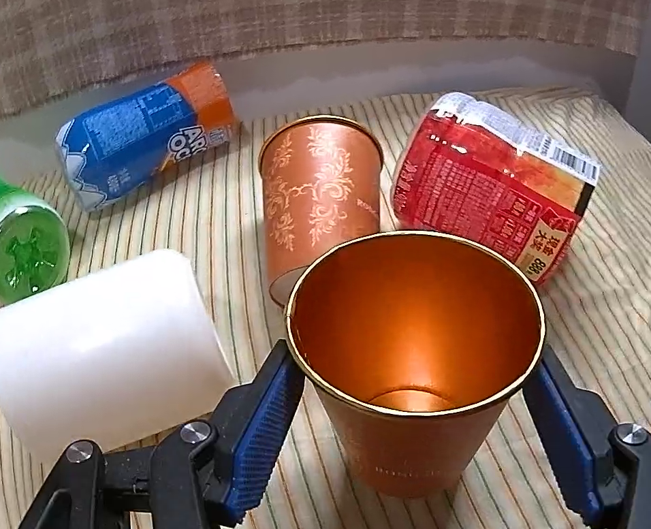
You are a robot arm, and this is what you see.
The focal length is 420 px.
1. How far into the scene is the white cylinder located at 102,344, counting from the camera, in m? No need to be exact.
0.14 m
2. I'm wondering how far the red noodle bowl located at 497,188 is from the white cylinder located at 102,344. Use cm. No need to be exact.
19 cm
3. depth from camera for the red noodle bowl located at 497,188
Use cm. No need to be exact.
19 cm
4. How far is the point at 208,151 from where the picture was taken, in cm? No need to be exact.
31 cm
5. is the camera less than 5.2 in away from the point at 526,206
no
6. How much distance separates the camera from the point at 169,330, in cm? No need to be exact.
15 cm
